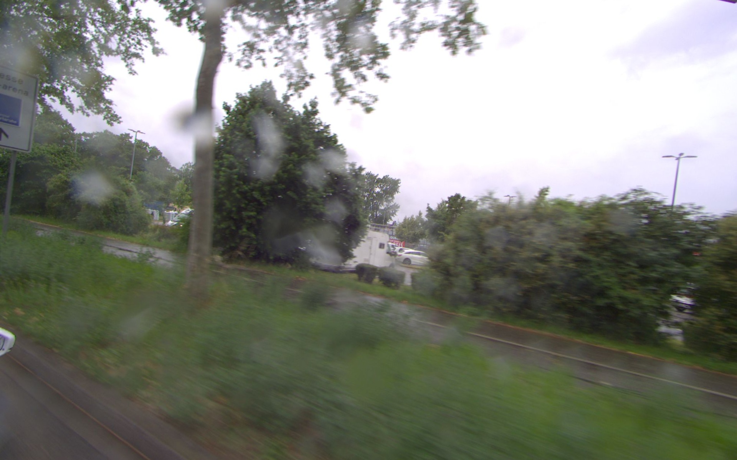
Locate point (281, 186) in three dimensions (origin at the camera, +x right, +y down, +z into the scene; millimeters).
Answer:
(-3114, -1821, 13263)

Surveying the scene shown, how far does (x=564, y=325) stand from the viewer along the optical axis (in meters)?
9.41

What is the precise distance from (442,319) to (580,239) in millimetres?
3711

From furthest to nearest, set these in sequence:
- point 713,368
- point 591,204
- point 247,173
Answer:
1. point 247,173
2. point 591,204
3. point 713,368

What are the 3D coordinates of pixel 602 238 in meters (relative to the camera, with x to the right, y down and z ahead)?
(5.30, -0.04, 8.63)

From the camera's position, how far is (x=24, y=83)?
334 inches

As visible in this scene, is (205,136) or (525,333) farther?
(525,333)

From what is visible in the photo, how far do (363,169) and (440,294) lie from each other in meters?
6.93

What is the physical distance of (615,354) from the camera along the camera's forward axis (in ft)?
23.8

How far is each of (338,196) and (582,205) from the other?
9.05 meters

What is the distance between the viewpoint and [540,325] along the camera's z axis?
8.70 meters

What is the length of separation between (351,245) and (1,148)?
36.8 ft

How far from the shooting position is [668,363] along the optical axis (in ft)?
23.8

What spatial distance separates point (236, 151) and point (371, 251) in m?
10.3

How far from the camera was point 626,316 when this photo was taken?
8.72m

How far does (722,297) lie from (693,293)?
47 cm

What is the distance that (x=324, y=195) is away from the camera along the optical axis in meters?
13.1

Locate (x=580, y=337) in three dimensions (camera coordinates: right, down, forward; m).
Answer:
(4.59, 2.05, 8.25)

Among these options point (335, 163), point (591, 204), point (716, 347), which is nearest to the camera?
point (716, 347)

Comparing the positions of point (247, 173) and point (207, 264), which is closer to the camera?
point (207, 264)

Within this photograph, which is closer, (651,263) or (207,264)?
(207,264)

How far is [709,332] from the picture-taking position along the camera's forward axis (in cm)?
803

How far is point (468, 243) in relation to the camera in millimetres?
10294
